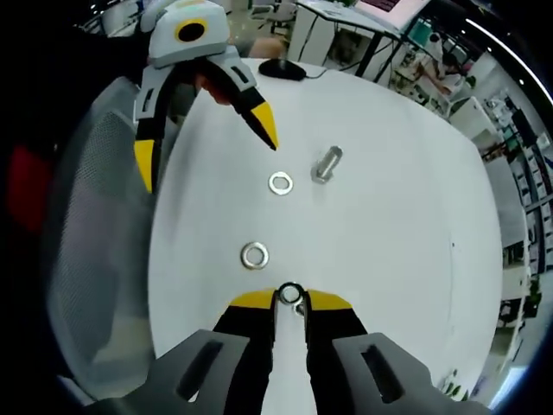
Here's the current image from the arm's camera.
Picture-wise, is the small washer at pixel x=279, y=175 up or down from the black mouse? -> down
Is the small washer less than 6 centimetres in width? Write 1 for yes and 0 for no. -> 1
